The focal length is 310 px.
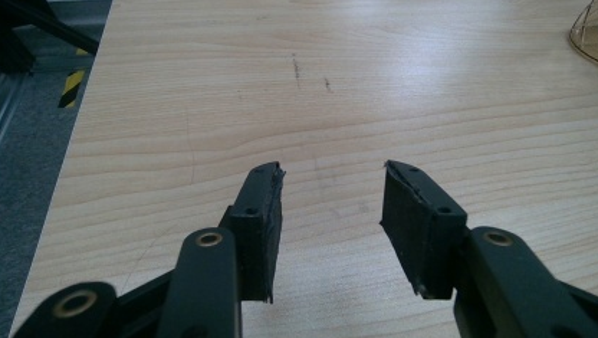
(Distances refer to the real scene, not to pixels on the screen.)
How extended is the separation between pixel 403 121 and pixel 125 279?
0.185m

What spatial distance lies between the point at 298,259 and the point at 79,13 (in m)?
1.629

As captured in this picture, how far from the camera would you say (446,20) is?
0.921ft

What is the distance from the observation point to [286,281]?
14.9cm

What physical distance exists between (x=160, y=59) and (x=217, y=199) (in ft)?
0.443

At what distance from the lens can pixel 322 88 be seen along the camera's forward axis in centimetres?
22.5

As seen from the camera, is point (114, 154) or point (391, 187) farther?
point (114, 154)

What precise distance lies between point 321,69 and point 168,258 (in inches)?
6.56

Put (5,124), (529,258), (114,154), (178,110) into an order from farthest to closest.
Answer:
(5,124) > (178,110) > (114,154) > (529,258)

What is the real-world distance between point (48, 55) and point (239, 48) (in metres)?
1.550

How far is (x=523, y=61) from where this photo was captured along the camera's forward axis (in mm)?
251

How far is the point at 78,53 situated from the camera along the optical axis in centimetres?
135.0

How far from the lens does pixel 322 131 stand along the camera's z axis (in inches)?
7.98

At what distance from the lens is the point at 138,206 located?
169mm

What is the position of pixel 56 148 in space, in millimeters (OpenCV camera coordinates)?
(-829, -69, 1064)

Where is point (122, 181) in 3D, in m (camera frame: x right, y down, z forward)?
(-0.101, 0.007, 0.178)

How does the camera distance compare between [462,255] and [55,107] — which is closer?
[462,255]

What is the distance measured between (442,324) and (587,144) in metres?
0.164

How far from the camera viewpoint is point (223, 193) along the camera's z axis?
0.574 ft

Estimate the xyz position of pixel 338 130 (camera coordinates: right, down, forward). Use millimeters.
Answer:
(26, -25, 204)

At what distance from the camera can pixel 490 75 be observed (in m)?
0.239

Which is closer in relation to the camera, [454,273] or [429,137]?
[454,273]

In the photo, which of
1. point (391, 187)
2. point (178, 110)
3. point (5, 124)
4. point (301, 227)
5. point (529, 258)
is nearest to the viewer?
point (529, 258)
